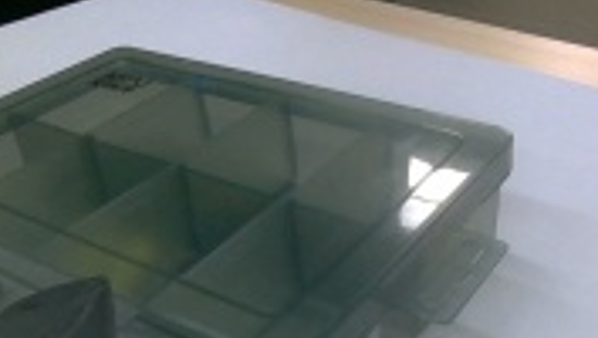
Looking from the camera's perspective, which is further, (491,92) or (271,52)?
(271,52)

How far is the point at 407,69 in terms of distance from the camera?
0.427m

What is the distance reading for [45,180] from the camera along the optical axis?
0.258 metres

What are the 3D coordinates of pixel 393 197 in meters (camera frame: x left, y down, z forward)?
(-0.030, 0.009, 0.228)

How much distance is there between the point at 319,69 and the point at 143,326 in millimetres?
271

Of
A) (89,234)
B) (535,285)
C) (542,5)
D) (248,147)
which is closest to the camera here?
(89,234)

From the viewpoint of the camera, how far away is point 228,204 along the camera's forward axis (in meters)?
0.243

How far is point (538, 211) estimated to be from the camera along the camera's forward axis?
289mm

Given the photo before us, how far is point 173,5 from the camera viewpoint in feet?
1.868

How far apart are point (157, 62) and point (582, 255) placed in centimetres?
19.8

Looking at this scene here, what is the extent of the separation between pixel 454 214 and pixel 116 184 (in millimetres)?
125

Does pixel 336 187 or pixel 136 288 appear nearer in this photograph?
pixel 136 288

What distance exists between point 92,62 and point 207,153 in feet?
0.348

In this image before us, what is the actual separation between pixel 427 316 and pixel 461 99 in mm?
189

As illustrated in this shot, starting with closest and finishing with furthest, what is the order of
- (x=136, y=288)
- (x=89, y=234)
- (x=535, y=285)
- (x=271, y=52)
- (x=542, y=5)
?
(x=136, y=288)
(x=89, y=234)
(x=535, y=285)
(x=271, y=52)
(x=542, y=5)

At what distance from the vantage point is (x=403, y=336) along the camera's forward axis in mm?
217

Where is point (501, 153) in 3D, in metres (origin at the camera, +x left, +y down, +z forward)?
(-0.068, -0.005, 0.241)

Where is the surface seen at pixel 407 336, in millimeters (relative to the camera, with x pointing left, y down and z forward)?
(-33, 51, 219)

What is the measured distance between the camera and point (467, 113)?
372 mm

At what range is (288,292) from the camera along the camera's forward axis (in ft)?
0.625

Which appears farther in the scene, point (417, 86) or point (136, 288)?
point (417, 86)

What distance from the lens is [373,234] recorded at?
0.684 feet

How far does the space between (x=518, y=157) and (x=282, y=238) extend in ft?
0.506
